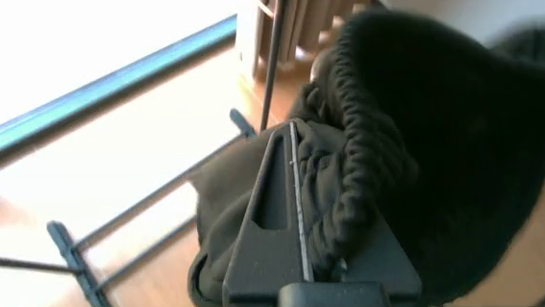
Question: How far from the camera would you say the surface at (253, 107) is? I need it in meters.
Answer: 1.362 m

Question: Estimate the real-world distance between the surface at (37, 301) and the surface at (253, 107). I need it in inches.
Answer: 39.4 in

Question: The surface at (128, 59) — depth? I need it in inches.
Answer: 54.7 in

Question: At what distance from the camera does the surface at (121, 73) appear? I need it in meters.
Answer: 1.330 m

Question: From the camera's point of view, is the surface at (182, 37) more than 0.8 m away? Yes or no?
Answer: yes

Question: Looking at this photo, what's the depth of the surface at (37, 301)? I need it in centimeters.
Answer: 99.7 cm

